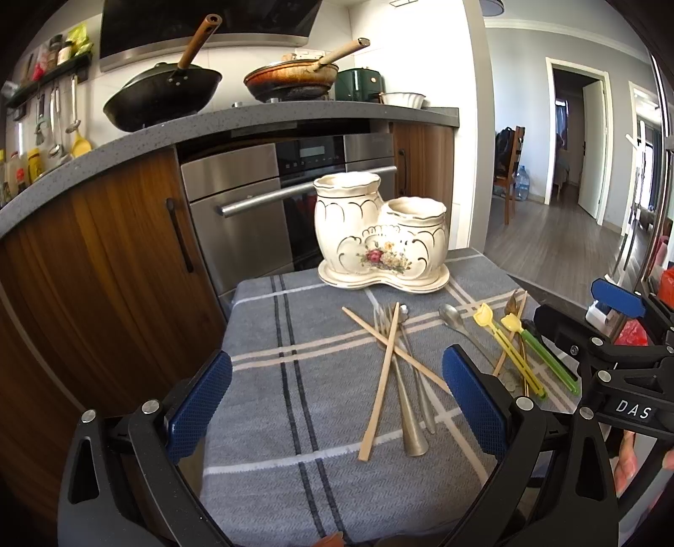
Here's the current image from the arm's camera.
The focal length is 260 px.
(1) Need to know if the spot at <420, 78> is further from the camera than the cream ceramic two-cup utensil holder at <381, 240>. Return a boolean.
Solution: True
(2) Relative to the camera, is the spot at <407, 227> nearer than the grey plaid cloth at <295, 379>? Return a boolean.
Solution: False
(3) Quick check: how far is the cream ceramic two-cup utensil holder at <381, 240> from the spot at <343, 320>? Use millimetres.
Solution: They're about 107 mm apart.
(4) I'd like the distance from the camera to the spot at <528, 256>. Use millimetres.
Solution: Depth: 1377 mm.
